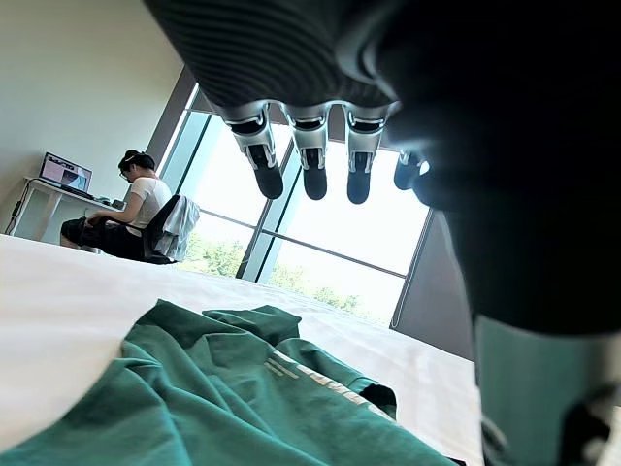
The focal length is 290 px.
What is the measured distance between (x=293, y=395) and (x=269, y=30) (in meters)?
0.269

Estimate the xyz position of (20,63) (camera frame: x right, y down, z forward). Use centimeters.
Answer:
(-219.3, -131.4, 211.4)

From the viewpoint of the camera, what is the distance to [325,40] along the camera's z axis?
0.071 metres

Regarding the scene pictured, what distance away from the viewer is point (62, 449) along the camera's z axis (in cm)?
13.4

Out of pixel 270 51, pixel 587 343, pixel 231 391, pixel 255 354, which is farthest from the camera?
pixel 255 354

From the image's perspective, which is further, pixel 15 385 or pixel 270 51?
pixel 15 385

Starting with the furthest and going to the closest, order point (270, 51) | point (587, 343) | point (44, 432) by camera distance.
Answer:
point (44, 432), point (270, 51), point (587, 343)

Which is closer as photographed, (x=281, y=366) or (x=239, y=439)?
(x=239, y=439)

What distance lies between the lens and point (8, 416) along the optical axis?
0.147 metres

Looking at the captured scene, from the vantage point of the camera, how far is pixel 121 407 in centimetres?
16.9

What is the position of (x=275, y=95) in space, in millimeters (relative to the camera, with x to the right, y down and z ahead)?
(-14, -49, 98)

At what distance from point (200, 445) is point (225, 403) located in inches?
1.87

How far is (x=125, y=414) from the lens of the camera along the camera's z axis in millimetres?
166

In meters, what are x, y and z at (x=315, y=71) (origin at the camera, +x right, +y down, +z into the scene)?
(-0.001, -0.050, 0.086)

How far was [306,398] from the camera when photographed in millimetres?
261

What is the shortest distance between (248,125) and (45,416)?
0.187 metres

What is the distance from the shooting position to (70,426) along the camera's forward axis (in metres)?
0.148

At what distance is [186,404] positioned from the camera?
0.622 feet

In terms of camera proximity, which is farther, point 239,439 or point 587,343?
point 239,439

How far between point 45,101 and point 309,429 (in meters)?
3.227

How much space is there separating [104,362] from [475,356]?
264mm

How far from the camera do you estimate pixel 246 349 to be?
1.046ft

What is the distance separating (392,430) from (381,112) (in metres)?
0.228
